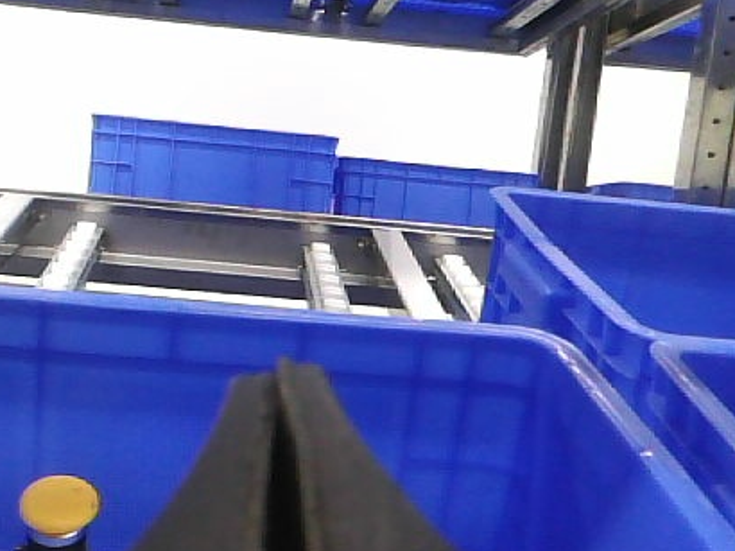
The true width of the yellow button is 36 mm.
Along the camera's viewing axis, the blue crate at pixel (371, 189) is 1412 mm out.
